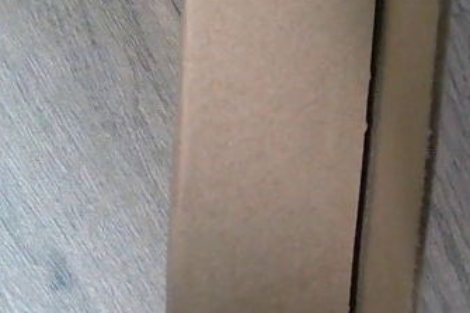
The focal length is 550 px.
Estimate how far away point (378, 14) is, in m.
0.07
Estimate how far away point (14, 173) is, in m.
0.21
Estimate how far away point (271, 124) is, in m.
0.08
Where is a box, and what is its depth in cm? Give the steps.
Location: (313, 41)
Edges: (173, 195), (421, 209)
Size in the image = √((421 − 173)² + (209 − 195)²) = 248 px
Real size ≈ 3.4 cm
Depth = focal length × real size ÷ size in the image = 550 × 3.4 ÷ 248 = 7.5 cm
